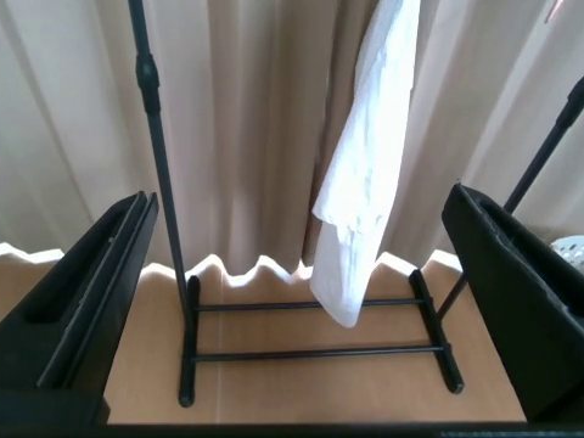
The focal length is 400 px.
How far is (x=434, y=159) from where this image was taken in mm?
1064

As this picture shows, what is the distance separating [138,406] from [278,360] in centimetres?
40.5

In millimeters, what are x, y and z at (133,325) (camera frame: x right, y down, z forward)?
(-501, 335, 1212)

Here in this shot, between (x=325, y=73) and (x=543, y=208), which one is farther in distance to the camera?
(x=543, y=208)

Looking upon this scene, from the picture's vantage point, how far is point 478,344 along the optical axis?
4.105 ft

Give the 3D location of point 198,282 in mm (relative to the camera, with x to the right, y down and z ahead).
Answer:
(-315, 215, 1312)

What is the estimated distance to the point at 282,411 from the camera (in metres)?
1.066

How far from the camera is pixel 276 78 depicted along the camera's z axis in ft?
2.916

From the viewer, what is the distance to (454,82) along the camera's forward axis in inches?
35.30

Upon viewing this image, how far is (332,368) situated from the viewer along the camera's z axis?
3.818 ft

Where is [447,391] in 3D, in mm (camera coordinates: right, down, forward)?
(438, 490, 1141)

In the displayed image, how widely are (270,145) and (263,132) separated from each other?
0.049 m

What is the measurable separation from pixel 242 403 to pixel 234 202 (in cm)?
55.5

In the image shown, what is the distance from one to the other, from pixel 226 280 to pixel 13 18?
2.994ft

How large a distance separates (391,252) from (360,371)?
1.336 feet

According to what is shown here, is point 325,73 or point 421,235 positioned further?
point 421,235

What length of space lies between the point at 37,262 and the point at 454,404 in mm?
1420

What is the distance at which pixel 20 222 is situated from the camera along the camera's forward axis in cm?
116.7

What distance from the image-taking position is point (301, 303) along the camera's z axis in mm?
1287

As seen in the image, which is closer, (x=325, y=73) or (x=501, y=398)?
(x=325, y=73)

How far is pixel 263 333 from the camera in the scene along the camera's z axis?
121.6cm
